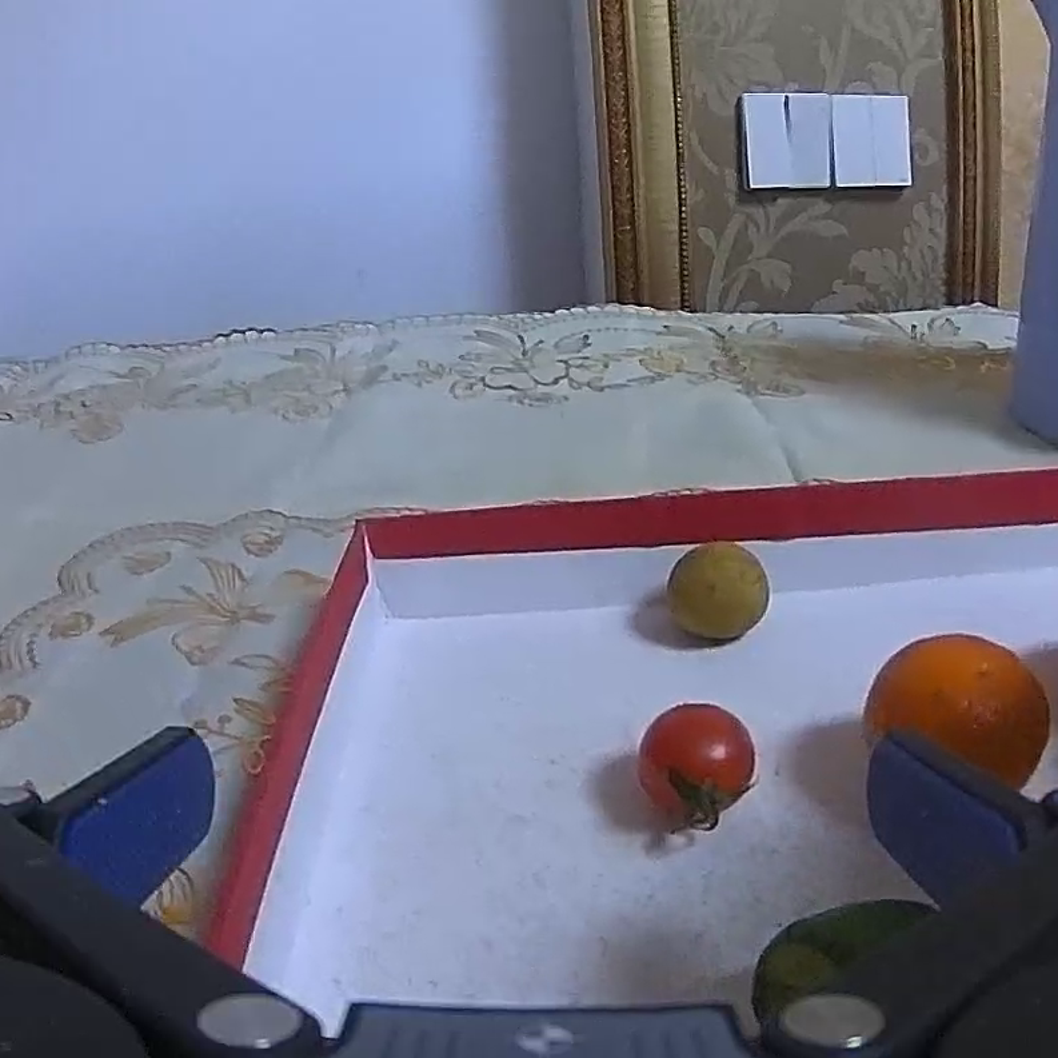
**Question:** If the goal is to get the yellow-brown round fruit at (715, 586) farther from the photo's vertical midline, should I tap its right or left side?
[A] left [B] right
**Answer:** A

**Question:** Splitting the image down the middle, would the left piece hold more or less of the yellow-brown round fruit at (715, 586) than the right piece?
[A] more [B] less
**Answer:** B

